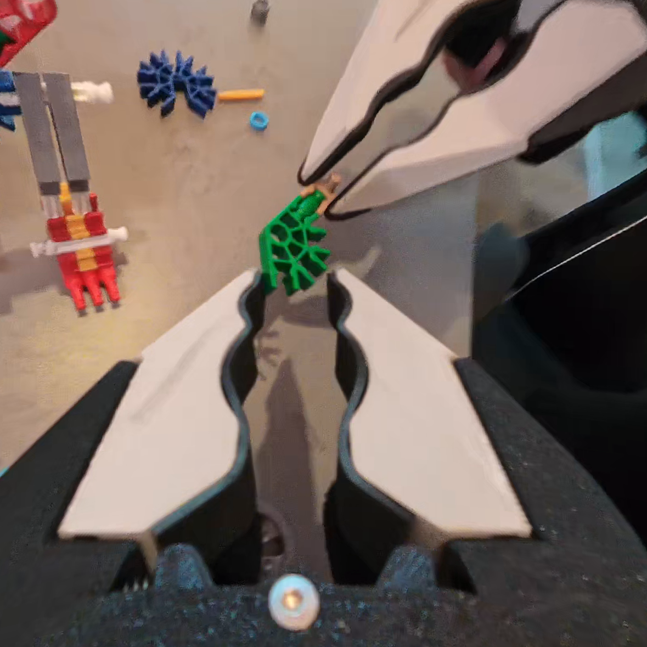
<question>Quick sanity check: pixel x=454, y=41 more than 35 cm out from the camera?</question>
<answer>No</answer>
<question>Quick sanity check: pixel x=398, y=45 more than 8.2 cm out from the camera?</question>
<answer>Yes</answer>
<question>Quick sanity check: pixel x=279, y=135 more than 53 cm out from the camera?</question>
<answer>No</answer>
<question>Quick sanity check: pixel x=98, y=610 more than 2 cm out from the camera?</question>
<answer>Yes</answer>
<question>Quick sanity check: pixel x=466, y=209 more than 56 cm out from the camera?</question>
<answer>No</answer>
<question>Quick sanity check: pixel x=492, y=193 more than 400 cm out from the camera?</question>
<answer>No</answer>
